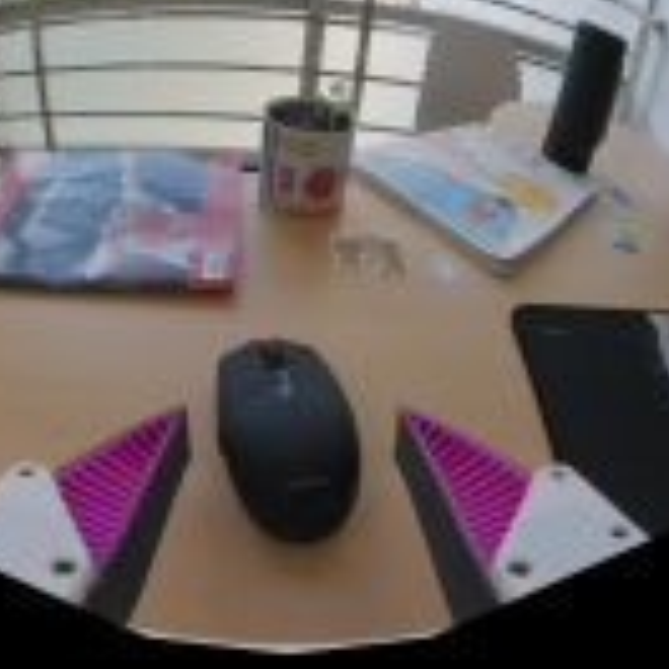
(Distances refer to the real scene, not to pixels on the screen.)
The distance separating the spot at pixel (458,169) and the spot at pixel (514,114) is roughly three hundred fifty-five millimetres.
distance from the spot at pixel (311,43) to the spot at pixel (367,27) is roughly two hundred twenty-one millimetres
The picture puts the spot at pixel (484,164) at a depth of four hundred fifty-eight millimetres.
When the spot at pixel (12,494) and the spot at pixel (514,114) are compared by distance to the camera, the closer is the spot at pixel (12,494).
